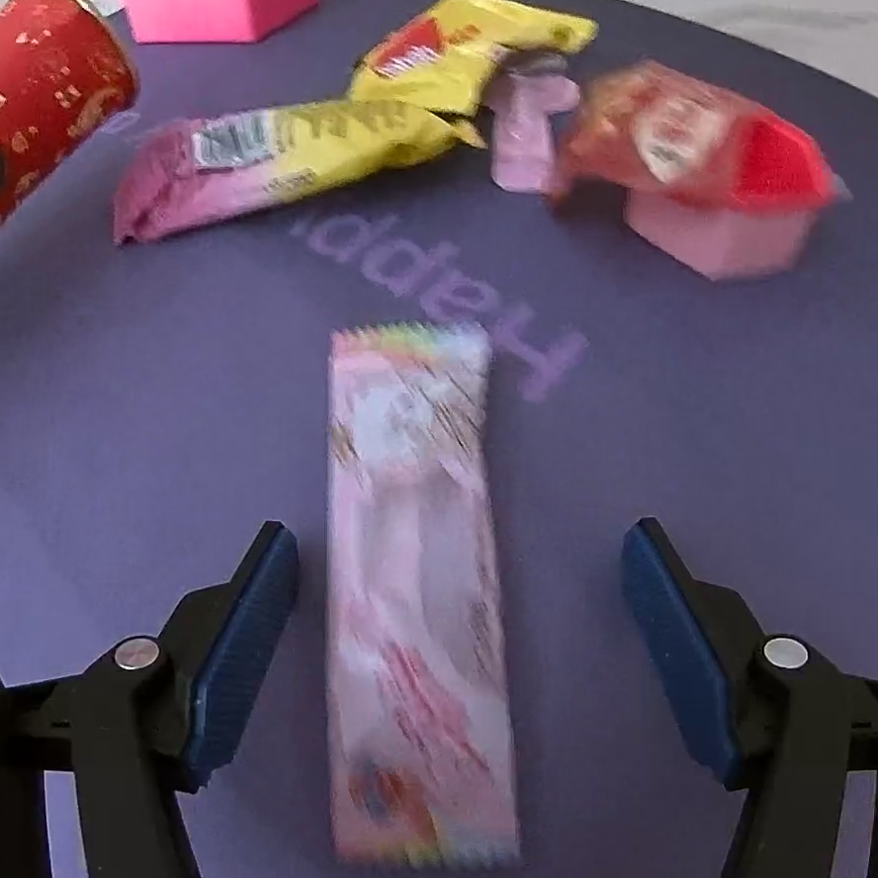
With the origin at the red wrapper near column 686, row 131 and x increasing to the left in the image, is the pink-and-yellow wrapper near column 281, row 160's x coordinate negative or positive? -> positive
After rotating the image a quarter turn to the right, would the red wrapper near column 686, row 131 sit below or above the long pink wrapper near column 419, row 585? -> below
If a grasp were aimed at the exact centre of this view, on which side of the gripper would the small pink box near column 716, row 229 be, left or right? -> right
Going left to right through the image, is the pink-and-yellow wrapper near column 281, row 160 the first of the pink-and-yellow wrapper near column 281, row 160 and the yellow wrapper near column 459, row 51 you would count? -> yes
